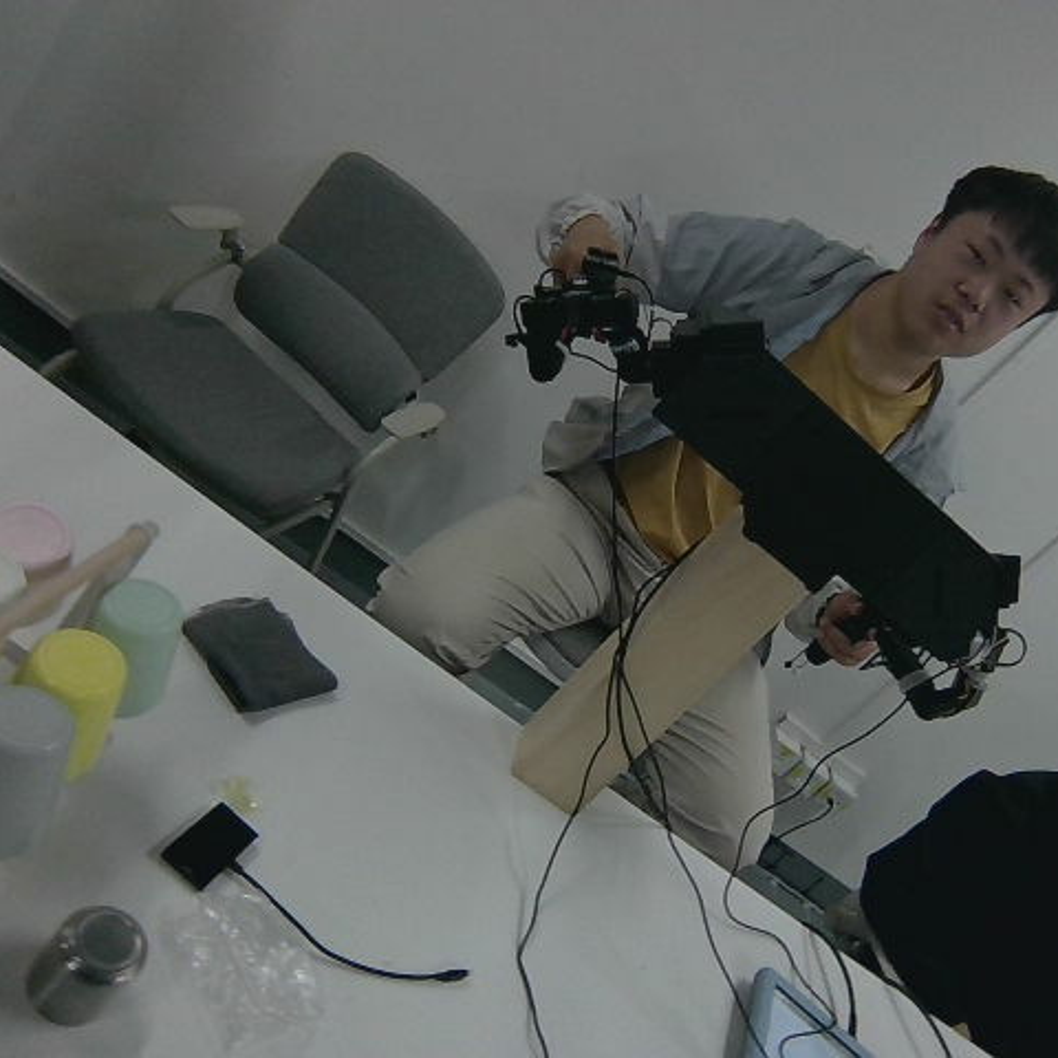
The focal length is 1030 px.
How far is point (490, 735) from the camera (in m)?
1.186
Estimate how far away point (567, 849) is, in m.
1.128
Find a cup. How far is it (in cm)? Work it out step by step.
Pixel: (135, 616)
Endpoints: (124, 580), (161, 697)
Span in the image = √((161 - 124)² + (697 - 580)²) = 123 px
Real span ≈ 9.4 cm
Distance from the camera = focal length · real span / span in the image = 1030 · 9.4 / 123 = 78.7 cm
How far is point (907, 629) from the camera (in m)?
1.060
